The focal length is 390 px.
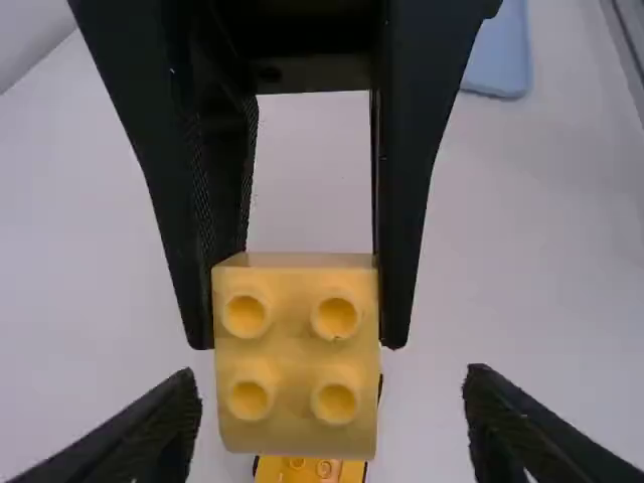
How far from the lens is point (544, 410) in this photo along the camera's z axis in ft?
0.229

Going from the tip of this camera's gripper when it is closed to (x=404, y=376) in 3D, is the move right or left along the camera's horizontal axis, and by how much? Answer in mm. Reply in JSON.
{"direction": "right", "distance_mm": 49}

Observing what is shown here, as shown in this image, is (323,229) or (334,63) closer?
(334,63)

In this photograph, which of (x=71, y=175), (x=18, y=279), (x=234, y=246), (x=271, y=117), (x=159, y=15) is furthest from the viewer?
(x=271, y=117)

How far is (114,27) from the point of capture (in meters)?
0.062

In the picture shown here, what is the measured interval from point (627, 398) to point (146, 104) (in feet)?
1.096

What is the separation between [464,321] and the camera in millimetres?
291

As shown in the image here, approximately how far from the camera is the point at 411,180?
6.7cm

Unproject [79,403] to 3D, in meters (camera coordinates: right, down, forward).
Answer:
(-0.157, 0.099, 0.243)

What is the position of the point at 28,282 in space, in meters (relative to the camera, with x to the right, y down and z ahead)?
(-0.222, 0.027, 0.286)

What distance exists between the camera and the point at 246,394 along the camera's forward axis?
0.072 meters

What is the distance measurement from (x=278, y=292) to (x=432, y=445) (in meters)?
0.220

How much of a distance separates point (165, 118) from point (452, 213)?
0.313m

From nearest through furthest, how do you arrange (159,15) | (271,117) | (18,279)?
(159,15), (18,279), (271,117)

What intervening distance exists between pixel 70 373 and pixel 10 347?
48 mm

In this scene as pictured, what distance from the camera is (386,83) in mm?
64

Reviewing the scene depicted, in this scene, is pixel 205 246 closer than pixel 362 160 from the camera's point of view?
Yes

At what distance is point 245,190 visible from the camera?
101mm

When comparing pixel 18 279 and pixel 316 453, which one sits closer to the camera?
pixel 316 453

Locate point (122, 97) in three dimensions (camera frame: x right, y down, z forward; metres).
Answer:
(-0.035, -0.025, 0.065)

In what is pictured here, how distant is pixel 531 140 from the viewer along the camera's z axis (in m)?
0.409

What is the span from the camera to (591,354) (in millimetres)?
282

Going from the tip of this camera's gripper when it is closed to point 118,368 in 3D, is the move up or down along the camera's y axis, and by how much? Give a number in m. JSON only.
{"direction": "down", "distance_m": 0.047}

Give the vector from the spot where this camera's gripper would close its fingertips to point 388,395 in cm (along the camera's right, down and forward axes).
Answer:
(3.8, 6.5, 16.3)

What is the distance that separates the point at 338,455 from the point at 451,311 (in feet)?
0.774

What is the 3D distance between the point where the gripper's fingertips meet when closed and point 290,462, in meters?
0.142

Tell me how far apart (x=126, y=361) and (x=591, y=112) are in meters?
0.523
